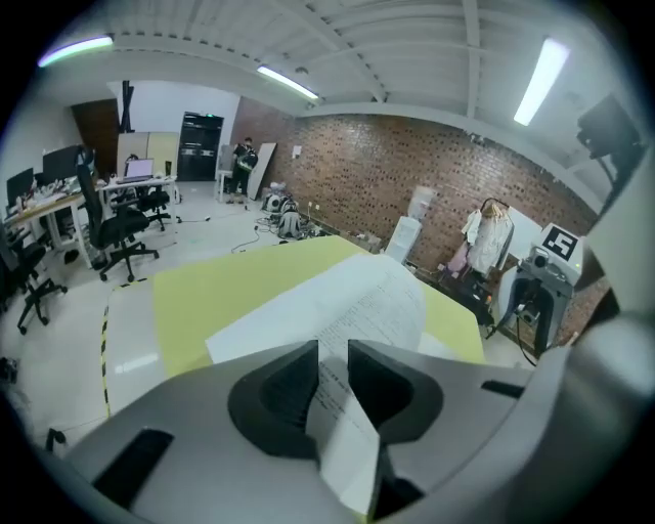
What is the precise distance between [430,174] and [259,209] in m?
3.631

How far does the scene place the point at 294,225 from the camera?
2.420m

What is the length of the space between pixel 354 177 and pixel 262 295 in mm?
3072

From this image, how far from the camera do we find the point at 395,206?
242.4 centimetres

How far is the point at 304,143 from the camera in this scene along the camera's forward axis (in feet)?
10.659

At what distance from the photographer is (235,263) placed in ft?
1.061

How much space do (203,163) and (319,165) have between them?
6450 mm

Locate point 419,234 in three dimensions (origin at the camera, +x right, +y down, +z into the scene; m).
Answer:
(1.447, -0.473, 2.299)

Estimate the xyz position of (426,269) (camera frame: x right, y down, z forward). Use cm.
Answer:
(160.4, 9.9, 234.6)

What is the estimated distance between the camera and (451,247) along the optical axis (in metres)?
2.020

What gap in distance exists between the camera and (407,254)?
7.474 feet

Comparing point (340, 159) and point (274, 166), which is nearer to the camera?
point (340, 159)

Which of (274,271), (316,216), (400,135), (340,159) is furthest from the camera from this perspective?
(316,216)

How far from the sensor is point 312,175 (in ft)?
10.943

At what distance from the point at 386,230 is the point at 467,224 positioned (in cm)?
131.5

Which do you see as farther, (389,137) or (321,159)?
(321,159)

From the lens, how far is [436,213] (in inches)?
80.71
